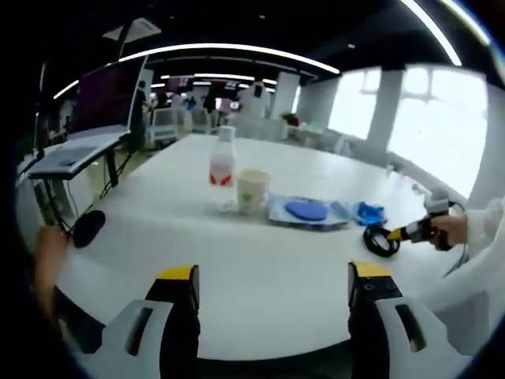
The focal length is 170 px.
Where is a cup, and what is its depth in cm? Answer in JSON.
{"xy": [253, 181], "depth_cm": 34.9}
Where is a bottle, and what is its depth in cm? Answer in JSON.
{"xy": [223, 158], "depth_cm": 30.1}
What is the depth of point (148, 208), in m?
0.30
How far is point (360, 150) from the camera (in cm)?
291.6
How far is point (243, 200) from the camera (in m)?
0.34
